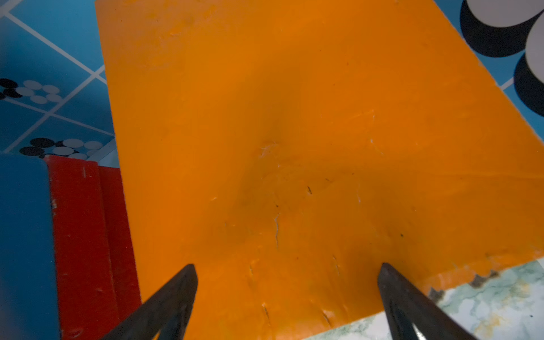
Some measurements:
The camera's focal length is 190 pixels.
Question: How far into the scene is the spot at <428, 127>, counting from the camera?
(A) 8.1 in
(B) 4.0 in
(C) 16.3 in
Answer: B

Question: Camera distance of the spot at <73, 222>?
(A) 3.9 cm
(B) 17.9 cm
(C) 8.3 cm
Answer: B

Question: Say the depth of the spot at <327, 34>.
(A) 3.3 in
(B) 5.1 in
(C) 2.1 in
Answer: B

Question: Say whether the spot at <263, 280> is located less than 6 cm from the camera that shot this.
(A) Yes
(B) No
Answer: B

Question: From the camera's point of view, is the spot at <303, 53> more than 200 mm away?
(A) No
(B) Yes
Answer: A

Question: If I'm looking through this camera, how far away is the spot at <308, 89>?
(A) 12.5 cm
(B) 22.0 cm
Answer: A

